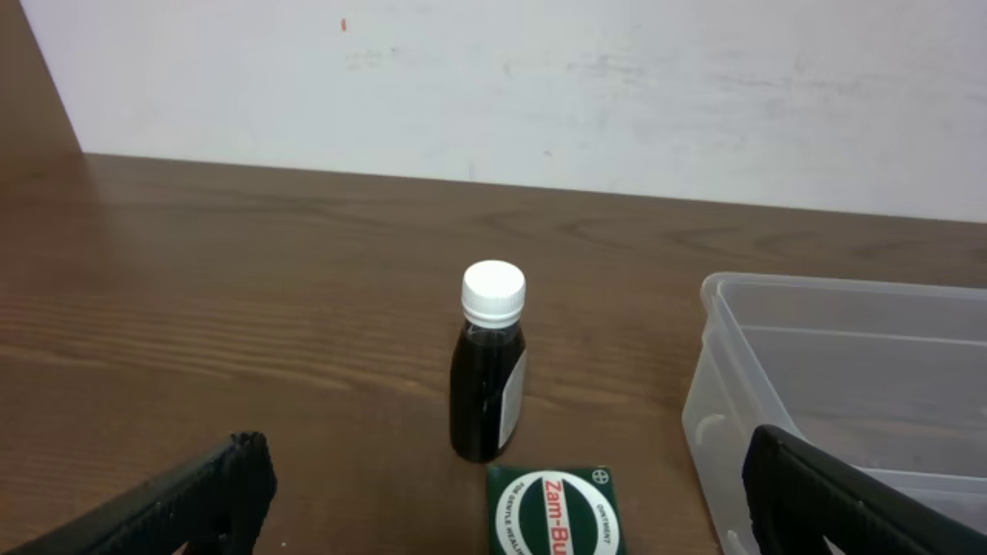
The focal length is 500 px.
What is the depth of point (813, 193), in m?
0.589
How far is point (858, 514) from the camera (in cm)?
6.2
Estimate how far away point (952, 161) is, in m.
0.559
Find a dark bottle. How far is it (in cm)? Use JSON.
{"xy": [491, 355], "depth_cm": 24.5}
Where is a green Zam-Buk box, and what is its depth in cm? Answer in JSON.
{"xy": [552, 517], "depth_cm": 22.7}
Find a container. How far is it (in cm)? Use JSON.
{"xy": [844, 361], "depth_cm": 30.3}
